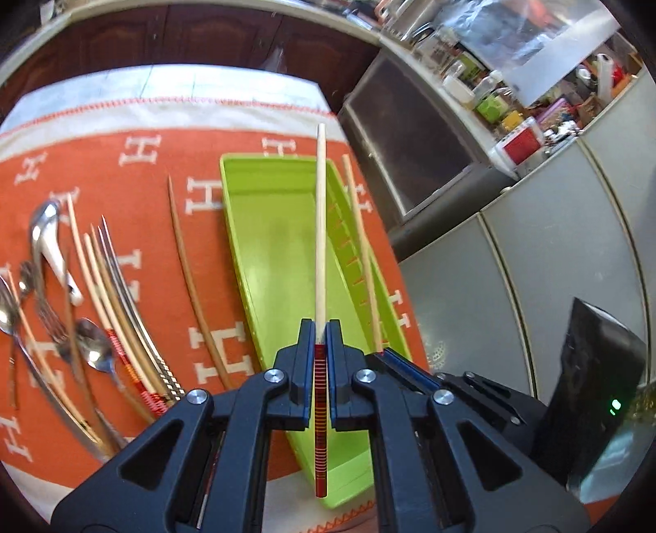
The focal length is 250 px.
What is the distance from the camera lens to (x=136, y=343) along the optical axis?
0.146 metres

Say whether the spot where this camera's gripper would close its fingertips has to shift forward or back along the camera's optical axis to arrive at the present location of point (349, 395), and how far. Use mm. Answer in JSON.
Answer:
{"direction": "back", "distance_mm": 57}

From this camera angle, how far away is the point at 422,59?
2.150ft

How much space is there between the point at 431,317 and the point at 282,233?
0.594 m

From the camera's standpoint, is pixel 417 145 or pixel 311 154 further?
pixel 417 145

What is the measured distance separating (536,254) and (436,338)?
379 mm

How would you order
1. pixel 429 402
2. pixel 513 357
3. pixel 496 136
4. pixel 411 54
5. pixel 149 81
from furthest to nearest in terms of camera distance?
pixel 411 54
pixel 496 136
pixel 513 357
pixel 149 81
pixel 429 402

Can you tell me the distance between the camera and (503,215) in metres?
0.473

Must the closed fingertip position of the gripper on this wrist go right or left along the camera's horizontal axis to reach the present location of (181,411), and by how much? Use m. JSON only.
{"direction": "left", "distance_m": 0.041}

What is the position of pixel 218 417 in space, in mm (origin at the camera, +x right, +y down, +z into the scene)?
(-32, 49, 62)

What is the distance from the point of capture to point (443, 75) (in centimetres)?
65.8

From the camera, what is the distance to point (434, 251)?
0.660m

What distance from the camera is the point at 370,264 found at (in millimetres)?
215

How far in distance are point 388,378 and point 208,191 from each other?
0.233 meters

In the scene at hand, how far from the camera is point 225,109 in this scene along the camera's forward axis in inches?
11.39

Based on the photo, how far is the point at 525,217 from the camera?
1.386ft

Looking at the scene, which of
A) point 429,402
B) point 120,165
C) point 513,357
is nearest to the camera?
point 429,402

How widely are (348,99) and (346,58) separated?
181 mm

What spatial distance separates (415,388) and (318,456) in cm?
6.6

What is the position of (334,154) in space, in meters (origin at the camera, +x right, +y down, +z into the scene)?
(0.018, -0.148, 0.341)

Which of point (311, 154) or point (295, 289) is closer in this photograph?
point (295, 289)

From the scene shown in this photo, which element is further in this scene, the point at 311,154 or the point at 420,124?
the point at 420,124

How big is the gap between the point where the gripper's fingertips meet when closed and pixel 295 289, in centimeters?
10.1

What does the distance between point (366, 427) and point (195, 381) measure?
0.491 ft

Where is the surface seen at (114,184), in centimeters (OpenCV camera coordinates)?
(-21.0, -7.5, 18.4)

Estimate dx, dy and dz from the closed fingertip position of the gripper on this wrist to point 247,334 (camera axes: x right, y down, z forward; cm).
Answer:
(-6.0, 2.8, 6.3)

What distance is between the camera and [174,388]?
0.146 meters
